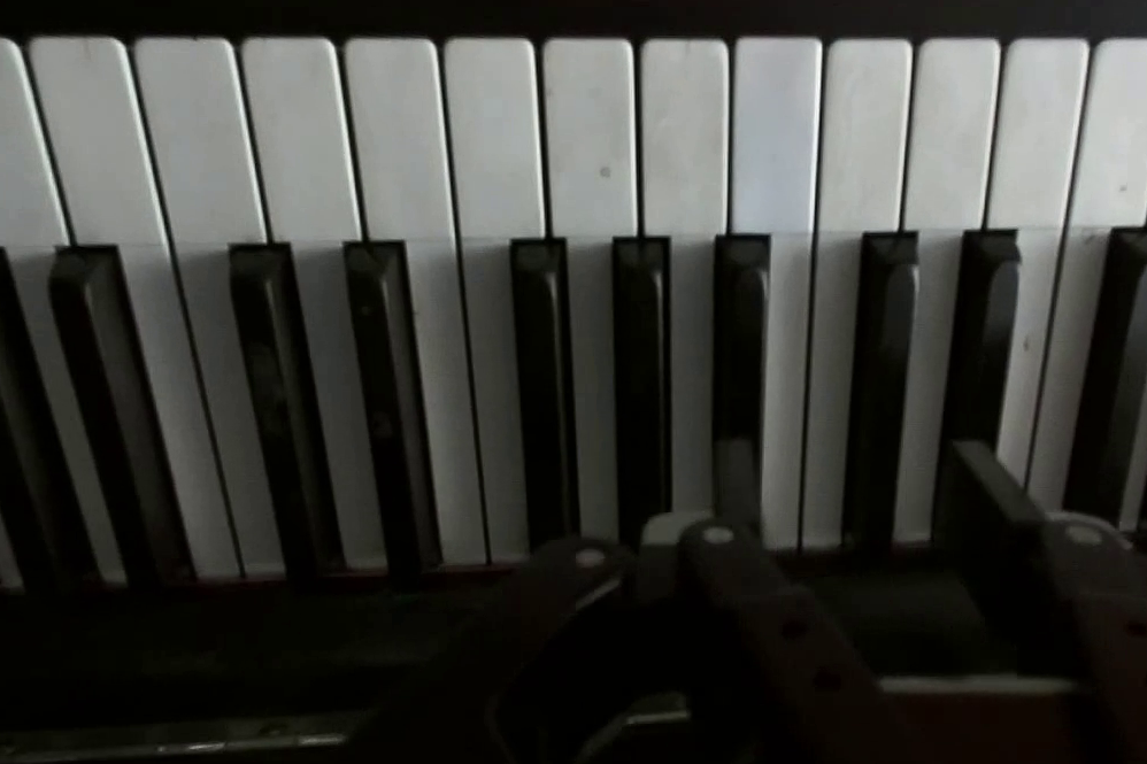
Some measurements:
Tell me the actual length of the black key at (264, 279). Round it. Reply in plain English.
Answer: It measures roughly 4 in.
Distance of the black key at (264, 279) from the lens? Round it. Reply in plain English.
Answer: The depth is 8 in.
